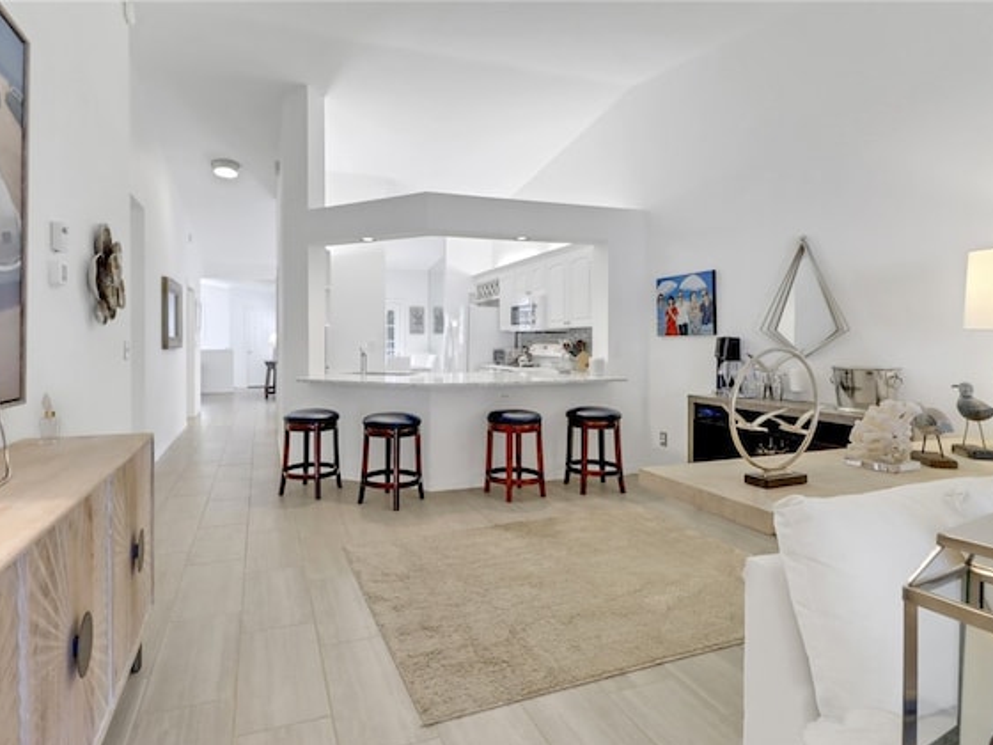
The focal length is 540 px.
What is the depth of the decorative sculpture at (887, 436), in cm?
179.1
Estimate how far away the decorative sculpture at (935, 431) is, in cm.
203.7
